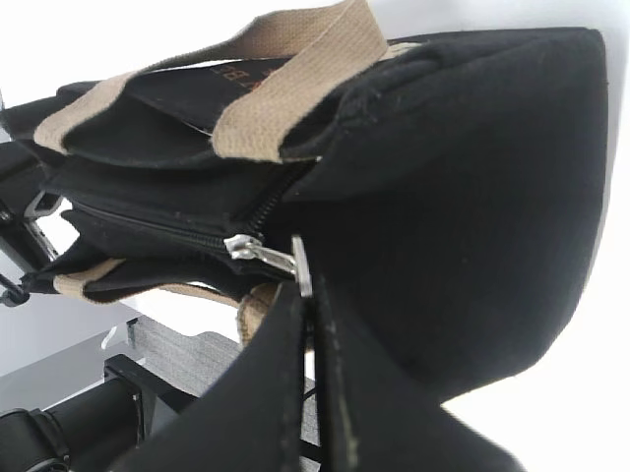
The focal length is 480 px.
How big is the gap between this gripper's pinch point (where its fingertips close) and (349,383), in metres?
0.046

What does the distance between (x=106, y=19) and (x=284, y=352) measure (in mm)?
487

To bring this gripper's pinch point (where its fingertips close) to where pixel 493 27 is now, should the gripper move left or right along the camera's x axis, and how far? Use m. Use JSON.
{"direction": "right", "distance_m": 0.098}

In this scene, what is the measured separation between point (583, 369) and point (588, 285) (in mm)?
54

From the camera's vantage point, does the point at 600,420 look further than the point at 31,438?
No

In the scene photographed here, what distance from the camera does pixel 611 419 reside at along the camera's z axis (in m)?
0.287

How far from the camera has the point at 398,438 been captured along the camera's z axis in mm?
61

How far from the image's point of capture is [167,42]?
43.0cm

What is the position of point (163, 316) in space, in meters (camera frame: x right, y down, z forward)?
(-0.181, 0.116, 0.574)

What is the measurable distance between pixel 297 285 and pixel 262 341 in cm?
2.6

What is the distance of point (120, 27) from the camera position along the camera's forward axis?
18.25 inches

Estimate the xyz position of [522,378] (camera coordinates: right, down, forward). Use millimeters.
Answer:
(133, 104, 315)

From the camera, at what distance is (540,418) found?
31.5 centimetres

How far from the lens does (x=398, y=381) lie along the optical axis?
0.077 m

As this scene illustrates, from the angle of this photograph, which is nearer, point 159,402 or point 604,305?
point 604,305

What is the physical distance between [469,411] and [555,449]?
0.057m

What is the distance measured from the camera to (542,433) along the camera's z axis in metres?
0.317

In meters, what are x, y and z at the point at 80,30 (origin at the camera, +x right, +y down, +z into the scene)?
(-0.246, -0.195, 0.507)

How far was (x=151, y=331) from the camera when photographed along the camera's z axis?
2.459 meters

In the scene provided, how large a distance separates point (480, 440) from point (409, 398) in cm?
1.3

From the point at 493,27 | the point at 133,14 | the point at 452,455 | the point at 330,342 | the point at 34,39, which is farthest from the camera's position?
the point at 34,39

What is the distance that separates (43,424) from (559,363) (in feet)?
1.769

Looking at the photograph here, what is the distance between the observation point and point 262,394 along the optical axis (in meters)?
0.072

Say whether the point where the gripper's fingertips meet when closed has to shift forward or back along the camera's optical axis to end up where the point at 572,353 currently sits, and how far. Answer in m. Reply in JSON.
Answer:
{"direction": "forward", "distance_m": 0.170}

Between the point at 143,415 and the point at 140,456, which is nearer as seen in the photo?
the point at 140,456

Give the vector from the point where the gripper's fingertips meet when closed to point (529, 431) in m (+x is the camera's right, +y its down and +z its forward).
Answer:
(0.142, 0.116, 0.202)

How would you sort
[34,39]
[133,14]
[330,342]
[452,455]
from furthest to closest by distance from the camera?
[34,39], [133,14], [330,342], [452,455]
